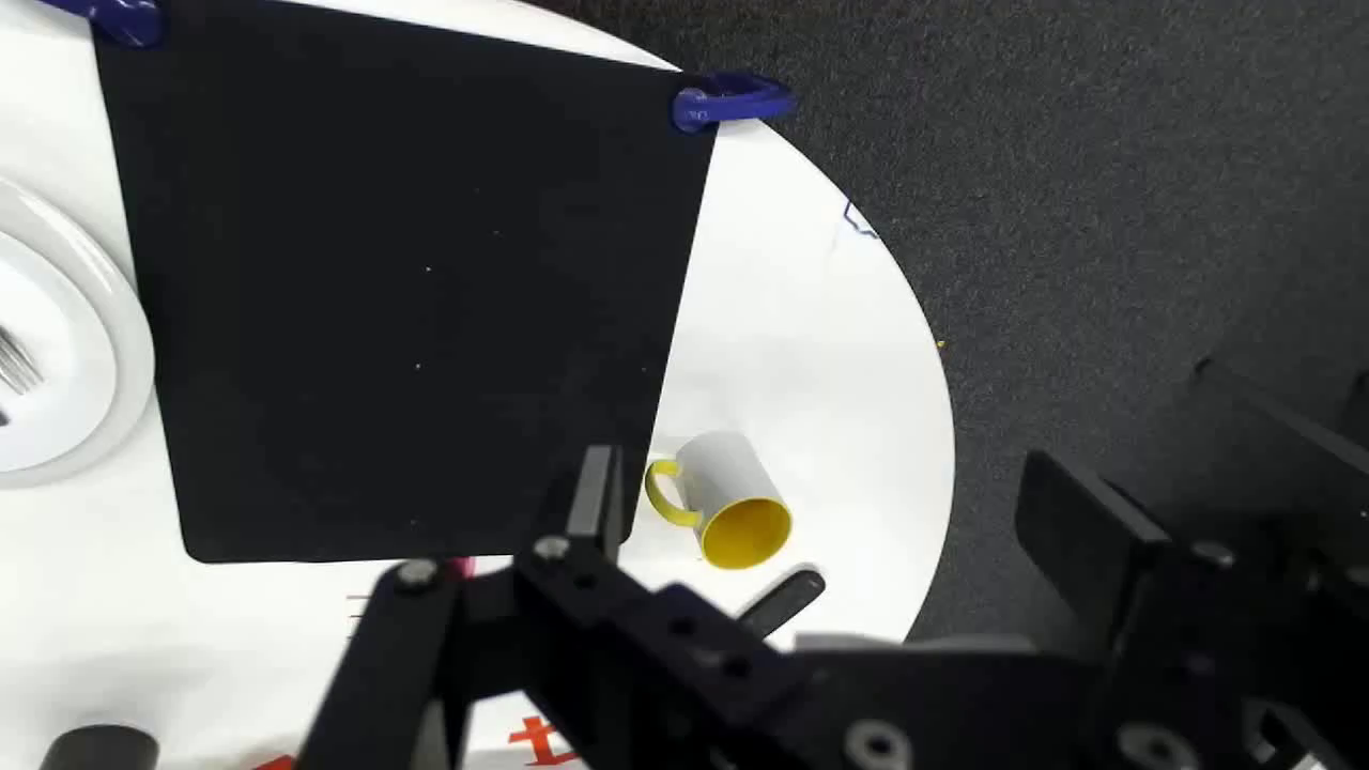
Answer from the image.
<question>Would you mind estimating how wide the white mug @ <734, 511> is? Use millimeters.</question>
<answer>About 80 mm</answer>
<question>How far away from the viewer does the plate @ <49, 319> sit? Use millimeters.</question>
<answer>About 480 mm</answer>
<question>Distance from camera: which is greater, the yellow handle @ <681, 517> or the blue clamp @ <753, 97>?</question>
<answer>The yellow handle</answer>
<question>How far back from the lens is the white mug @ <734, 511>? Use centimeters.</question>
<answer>About 68 cm</answer>
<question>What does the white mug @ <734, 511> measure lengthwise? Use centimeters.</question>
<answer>About 12 cm</answer>
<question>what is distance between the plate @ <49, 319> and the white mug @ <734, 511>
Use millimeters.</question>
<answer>About 499 mm</answer>
